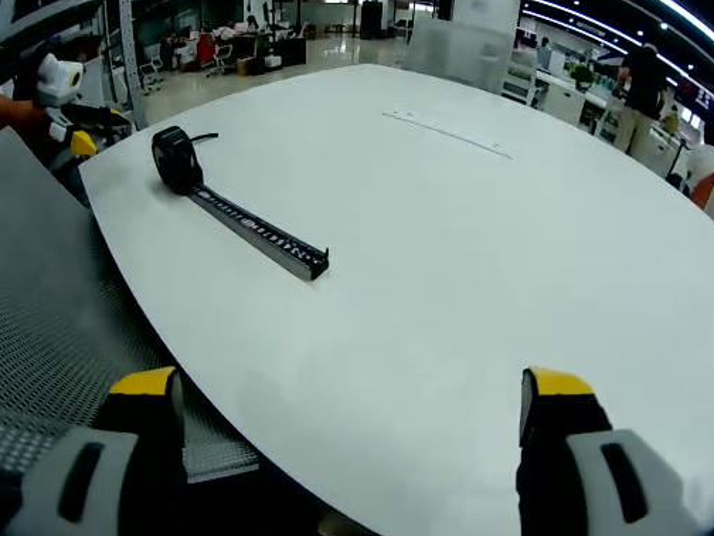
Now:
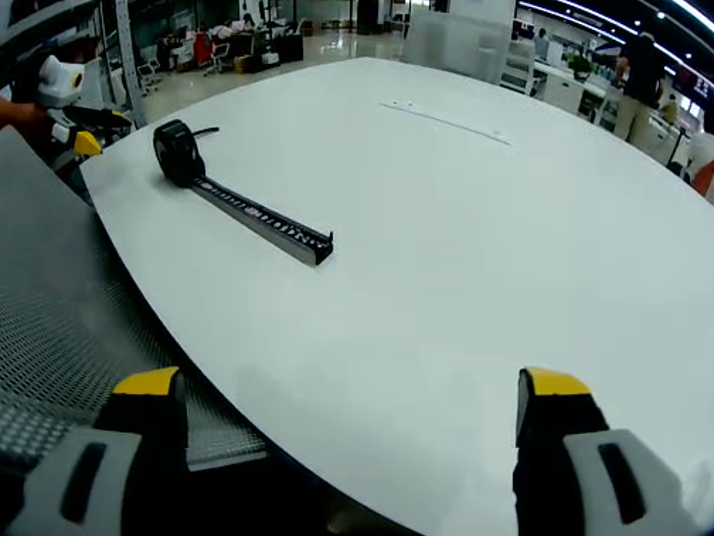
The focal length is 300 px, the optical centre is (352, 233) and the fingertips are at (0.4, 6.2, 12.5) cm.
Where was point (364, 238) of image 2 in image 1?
[362, 251]
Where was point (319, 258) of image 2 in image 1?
[314, 274]
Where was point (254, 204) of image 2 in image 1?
[251, 216]
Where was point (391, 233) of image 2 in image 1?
[388, 248]
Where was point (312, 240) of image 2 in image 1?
[308, 255]
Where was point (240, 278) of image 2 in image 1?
[235, 292]
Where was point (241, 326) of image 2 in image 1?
[236, 341]
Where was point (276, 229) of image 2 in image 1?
[272, 242]
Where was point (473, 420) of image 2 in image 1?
[469, 431]
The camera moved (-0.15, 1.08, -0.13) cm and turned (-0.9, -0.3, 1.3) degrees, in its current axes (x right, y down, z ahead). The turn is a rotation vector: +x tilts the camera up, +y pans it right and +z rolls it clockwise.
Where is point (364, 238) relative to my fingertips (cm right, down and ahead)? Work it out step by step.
Match in image 1: (362, 251)
Lens distortion: small
Without the rotation = (362, 251) rotated by (0.9, 0.3, -1.3) degrees = (364, 246)
Disparity in y = 246 - 238 = 8 px, too small to triangulate
Estimated depth ~ 30.2 cm
Right of the camera = (x - centre x) * depth / focal length = (364 - 352) * 30.2 / 300 = 1.2 cm
Down from the camera = (y - centre y) * depth / focal length = (238 - 233) * 30.2 / 300 = 0.5 cm
Offset = (right, down, depth) - fingertips = (1.2, 0.5, 30.2) - (0.4, 6.2, 12.5) = (0.8, -5.7, 17.7) cm
Between the fingers? no
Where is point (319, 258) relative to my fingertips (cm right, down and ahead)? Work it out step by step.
Match in image 1: (314, 274)
Lens distortion: small
Without the rotation = (314, 274) rotated by (0.9, 0.3, -1.3) degrees = (317, 270)
Disparity in y = 270 - 258 = 12 px
Pixels from centre = 270 - 233 = 37 px
Depth = (focal length * move down - pixels from centre * move ahead) / disparity = (300 * 1.08 - 37 * (-0.13)) / 12 = (324 - (-4.81)) / 12 = 328.81 / 12 = 27.4 cm
Right of the camera = (x - centre x) * depth / focal length = (319 - 352) * 27.4 / 300 = -3.0 cm
Down from the camera = (y - centre y) * depth / focal length = (258 - 233) * 27.4 / 300 = 2.3 cm
Offset = (right, down, depth) - fingertips = (-3.0, 2.3, 27.4) - (0.4, 6.2, 12.5) = (-3.4, -3.9, 14.9) cm
Between the fingers? no
